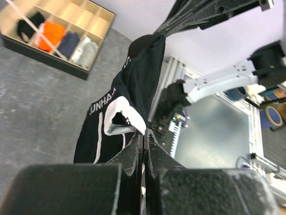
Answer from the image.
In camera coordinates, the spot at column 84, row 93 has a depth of 0.56 meters.
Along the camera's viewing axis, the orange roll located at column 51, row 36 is 0.53 meters out.
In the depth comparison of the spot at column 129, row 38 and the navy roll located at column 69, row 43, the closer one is the navy roll located at column 69, row 43.
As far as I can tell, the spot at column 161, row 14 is 0.70 meters from the camera.
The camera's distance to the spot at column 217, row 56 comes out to 0.78 meters.
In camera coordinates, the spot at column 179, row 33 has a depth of 0.74 meters.
